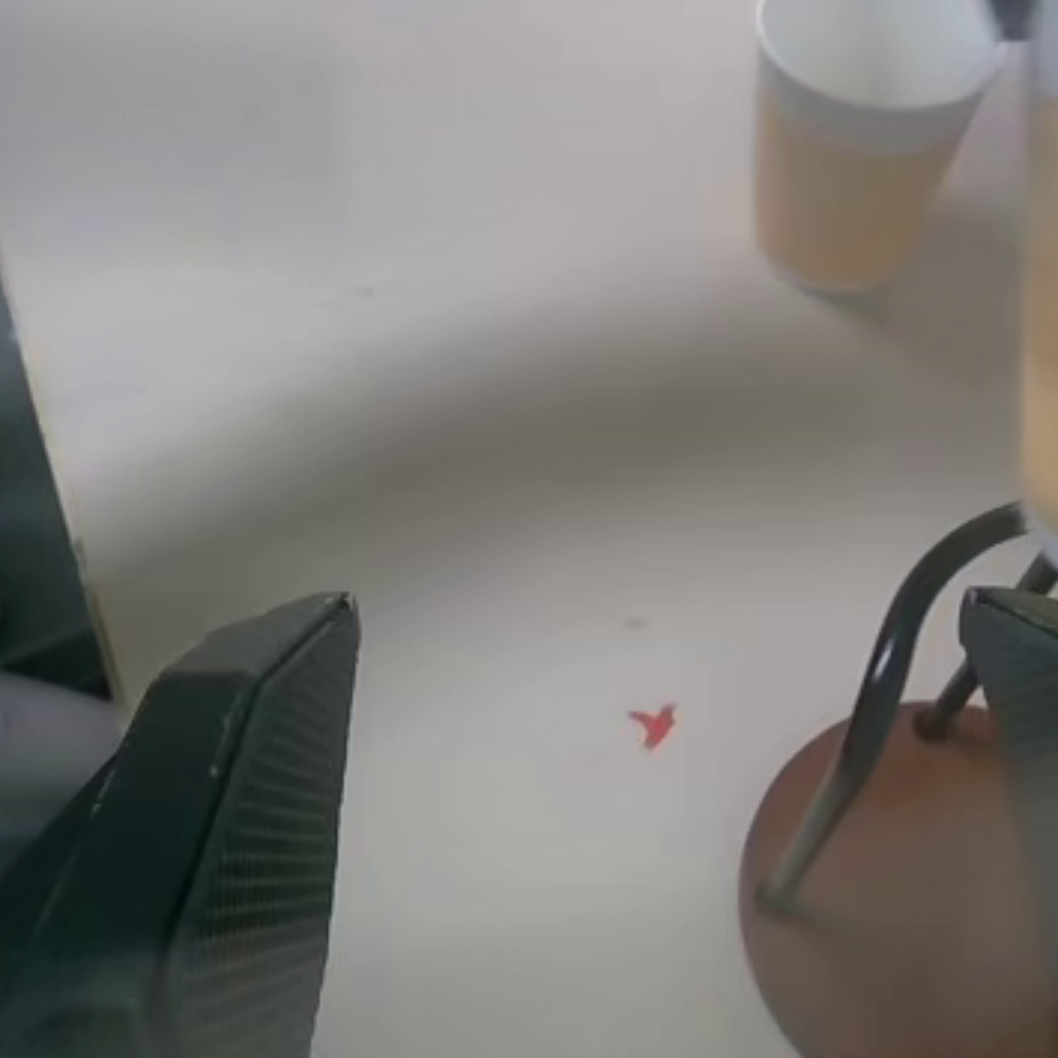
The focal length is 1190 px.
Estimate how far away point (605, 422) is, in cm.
37.0
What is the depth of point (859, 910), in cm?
29.0
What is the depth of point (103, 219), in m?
0.417
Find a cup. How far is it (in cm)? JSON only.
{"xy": [880, 43], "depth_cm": 35.0}
